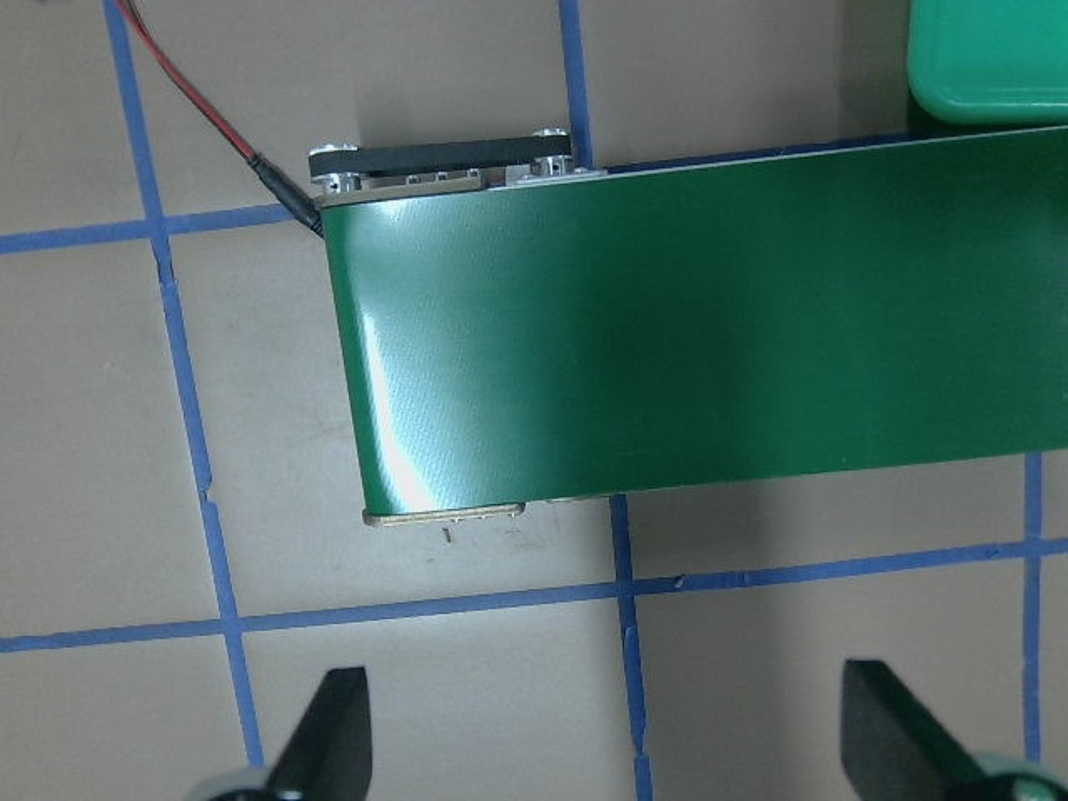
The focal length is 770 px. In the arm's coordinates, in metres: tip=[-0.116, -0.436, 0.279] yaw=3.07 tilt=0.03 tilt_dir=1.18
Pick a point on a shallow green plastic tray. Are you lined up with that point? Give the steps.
Shallow green plastic tray: pixel (988, 59)
Where the gripper would land: (571, 459)
Error right in the image: about 0.224 m
Error up in the image: about 0.196 m
Image right, in the arm's axes = (cos(yaw), sin(yaw)) = (cos(3.07), sin(3.07)) = (-0.997, 0.072)
Image up, in the arm's axes = (-sin(yaw), cos(yaw)) = (-0.072, -0.997)
Move = error right * image right + error up * image up = 0.224 * (-0.997, 0.072) + 0.196 * (-0.072, -0.997) = (-0.237, -0.179) m
Target = tip + move = (-0.116, -0.436) + (-0.237, -0.179) = (-0.353, -0.615) m
Length of the move = sqrt((-0.237)^2 + (-0.179)^2) = 0.297 m
Lined up (within 0.02 m)? 0.297 >= 0.02, so no
